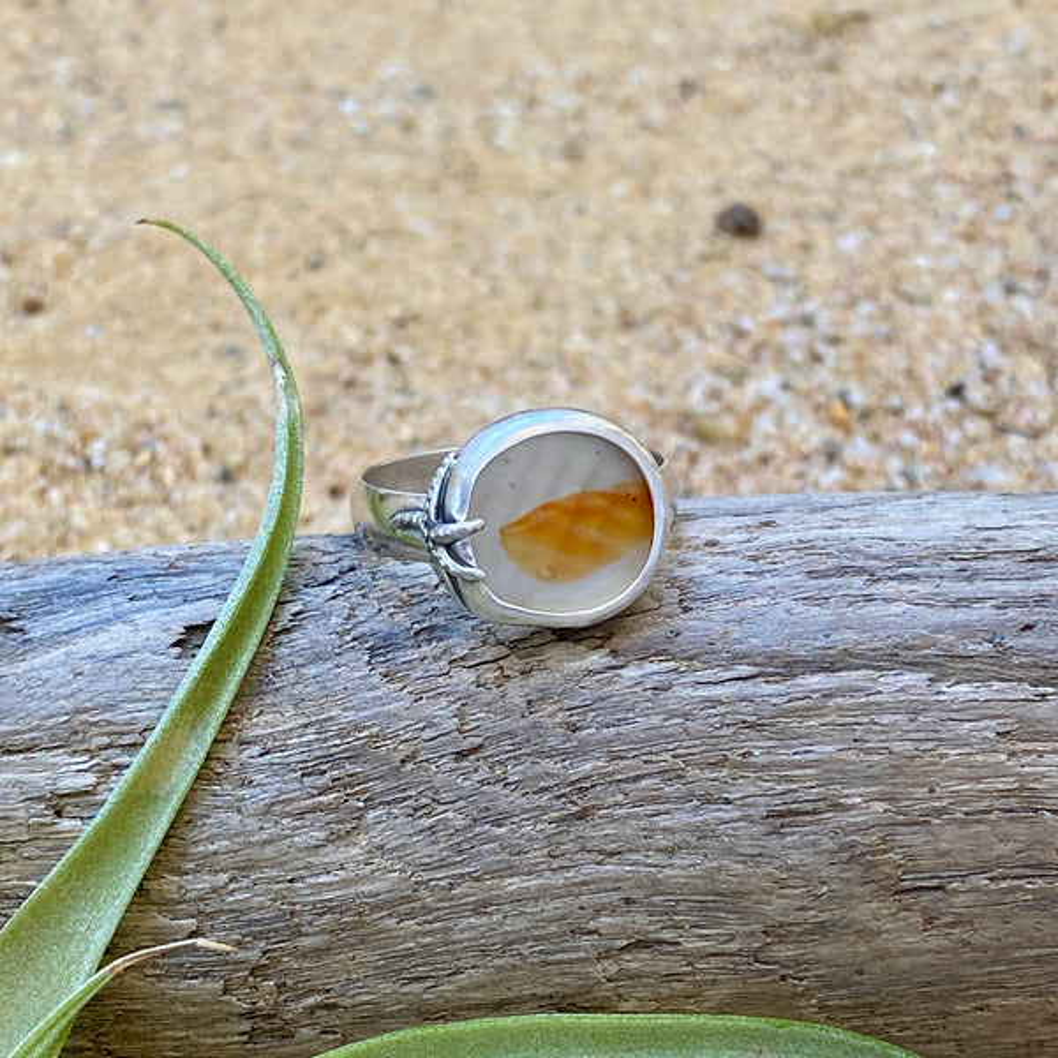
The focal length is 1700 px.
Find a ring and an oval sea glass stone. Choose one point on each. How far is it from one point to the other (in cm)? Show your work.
Ring: at (531, 517), depth ≈ 12.0 cm
Oval sea glass stone: at (561, 522), depth ≈ 12.1 cm
Gap in the image plane ≈ 0.2 cm
Depth gap = 12.1 - 12.0 = 0.1 cm
Total distance = √(gap in the image plane² + depth gap²) = √(0.2² + 0.1²) = 0.2 cm
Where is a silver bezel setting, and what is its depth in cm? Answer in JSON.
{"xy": [462, 528], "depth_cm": 11.7}
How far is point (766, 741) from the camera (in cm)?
11.9
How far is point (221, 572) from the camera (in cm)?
13.0
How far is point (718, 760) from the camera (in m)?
0.119
